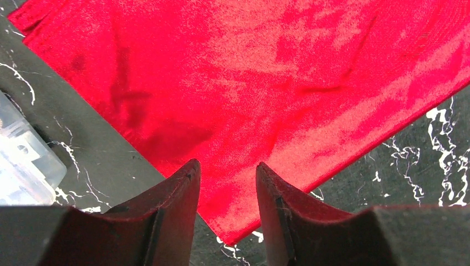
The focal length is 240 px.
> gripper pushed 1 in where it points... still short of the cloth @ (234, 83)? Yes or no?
yes
